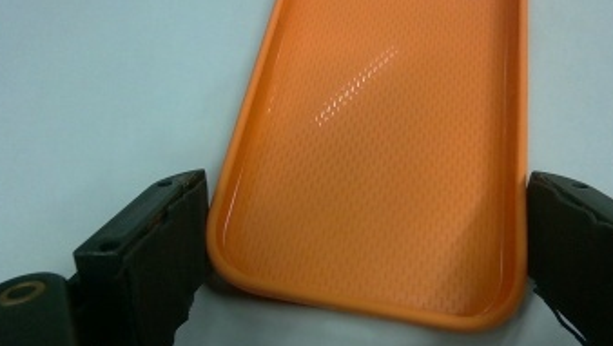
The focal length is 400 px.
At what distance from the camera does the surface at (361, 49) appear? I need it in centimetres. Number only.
11.3
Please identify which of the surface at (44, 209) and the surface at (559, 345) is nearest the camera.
surface at (559, 345)
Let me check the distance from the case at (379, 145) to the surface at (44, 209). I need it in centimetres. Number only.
9.2
